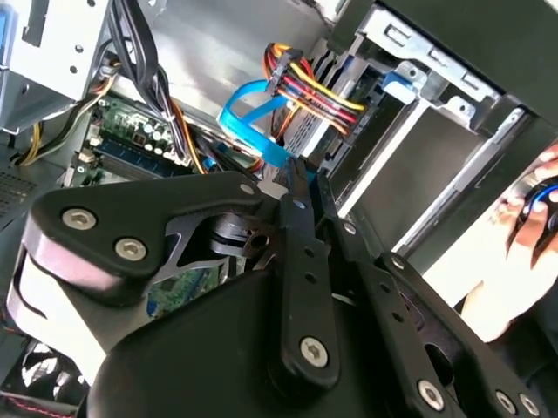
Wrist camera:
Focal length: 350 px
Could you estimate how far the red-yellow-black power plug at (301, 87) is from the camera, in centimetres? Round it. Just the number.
17
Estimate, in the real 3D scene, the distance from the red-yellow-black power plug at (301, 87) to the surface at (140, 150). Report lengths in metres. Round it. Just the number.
0.20
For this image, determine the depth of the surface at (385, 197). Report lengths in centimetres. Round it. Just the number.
29
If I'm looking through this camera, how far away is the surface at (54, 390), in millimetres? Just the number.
307
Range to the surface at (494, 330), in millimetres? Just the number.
558
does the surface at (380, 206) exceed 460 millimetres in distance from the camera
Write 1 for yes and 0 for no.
0
